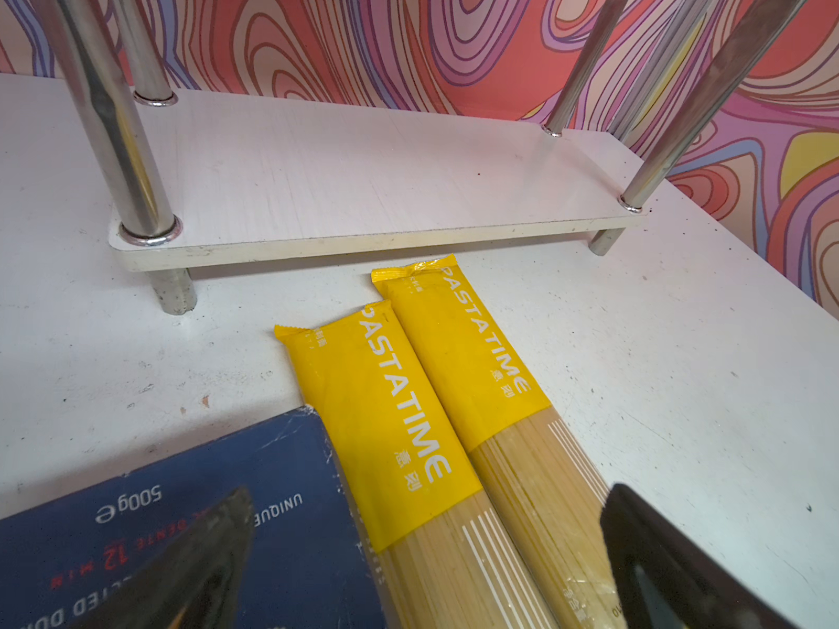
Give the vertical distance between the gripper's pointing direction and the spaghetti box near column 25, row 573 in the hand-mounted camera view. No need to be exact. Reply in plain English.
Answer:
31 mm down relative to the gripper axis.
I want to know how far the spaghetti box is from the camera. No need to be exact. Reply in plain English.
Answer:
110 mm.
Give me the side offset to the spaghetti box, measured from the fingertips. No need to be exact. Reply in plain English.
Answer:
From here, 125 mm left.
